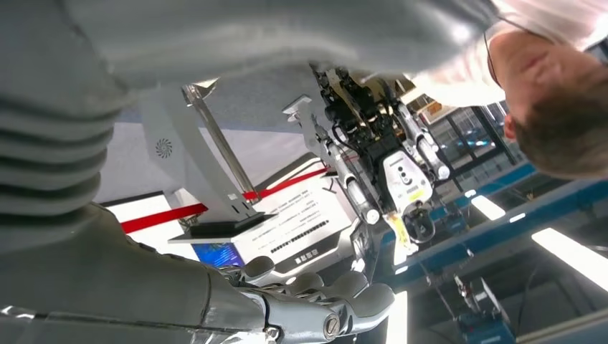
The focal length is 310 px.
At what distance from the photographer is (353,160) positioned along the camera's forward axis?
2091mm

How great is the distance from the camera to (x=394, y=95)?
2.206m
